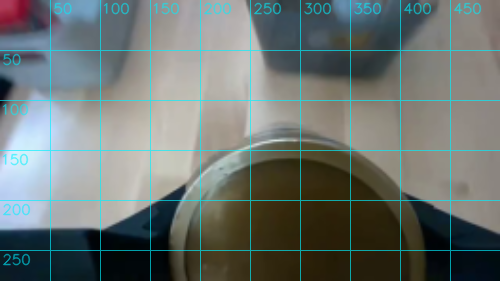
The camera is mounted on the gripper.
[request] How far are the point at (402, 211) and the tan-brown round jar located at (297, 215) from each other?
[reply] About 2.7 centimeters
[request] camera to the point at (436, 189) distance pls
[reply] About 20.4 centimeters
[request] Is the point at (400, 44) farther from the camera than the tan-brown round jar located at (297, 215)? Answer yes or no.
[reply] Yes
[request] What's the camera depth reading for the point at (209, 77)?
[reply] About 27.1 centimeters
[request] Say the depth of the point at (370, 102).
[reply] About 23.8 centimeters
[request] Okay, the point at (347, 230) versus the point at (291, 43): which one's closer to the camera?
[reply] The point at (347, 230)
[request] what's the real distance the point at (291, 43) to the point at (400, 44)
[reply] About 8.8 centimeters
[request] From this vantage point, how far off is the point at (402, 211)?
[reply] About 6.3 centimeters
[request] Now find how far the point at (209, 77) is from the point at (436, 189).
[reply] About 23.4 centimeters
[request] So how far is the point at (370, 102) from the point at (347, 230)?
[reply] About 20.4 centimeters
